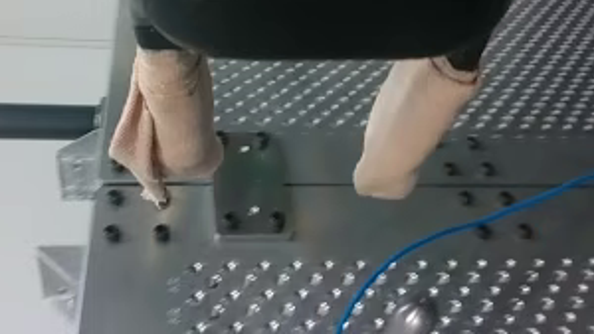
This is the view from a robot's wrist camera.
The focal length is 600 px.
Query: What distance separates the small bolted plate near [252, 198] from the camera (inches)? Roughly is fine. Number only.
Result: 16
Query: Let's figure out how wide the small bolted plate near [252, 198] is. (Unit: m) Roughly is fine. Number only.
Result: 0.05
